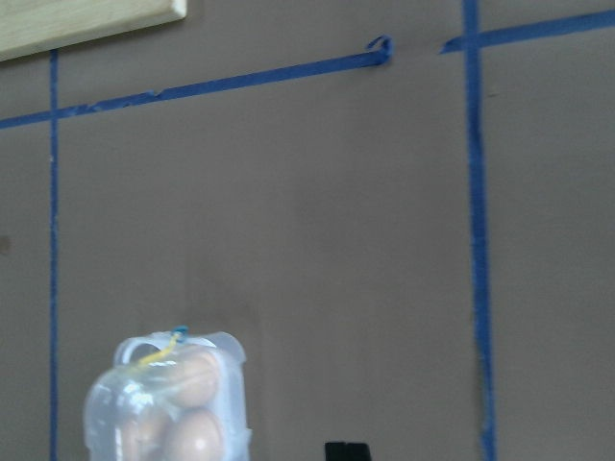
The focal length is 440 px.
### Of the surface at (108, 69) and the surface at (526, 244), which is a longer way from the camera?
The surface at (108, 69)

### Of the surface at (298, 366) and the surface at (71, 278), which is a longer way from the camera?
The surface at (71, 278)

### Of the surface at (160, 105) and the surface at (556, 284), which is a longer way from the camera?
The surface at (160, 105)

